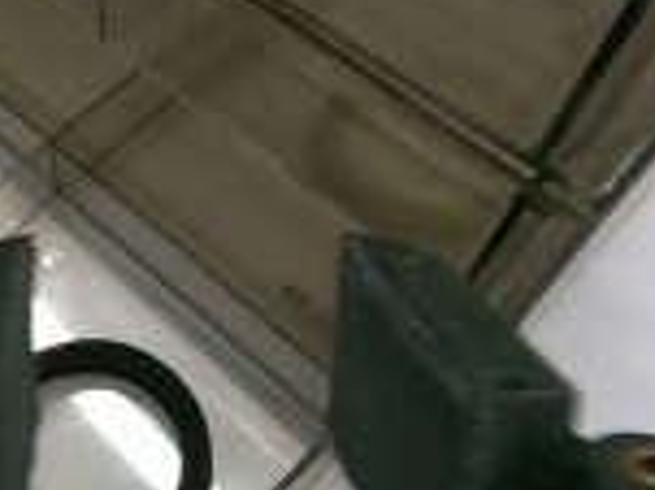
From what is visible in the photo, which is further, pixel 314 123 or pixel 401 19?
pixel 314 123

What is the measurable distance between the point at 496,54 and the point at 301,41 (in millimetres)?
29

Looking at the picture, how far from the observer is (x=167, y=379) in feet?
0.55

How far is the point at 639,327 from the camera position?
0.639 ft

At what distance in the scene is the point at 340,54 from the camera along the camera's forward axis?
12.4cm

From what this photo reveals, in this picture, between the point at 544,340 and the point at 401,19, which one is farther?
the point at 544,340

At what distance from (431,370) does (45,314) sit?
0.11 metres

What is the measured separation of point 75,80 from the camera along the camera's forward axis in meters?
0.20

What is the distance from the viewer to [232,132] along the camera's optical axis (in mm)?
151

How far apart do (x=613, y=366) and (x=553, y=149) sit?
0.09 metres

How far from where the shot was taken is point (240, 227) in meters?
0.19

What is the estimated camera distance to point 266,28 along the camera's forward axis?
130mm

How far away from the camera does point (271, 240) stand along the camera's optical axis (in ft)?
0.61

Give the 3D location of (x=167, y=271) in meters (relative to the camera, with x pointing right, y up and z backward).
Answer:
(-0.031, -0.005, -0.181)

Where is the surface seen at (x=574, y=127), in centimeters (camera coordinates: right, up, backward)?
(2.5, 1.2, -10.7)

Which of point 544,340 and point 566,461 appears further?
point 544,340

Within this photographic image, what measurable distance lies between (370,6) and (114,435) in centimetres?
8.9
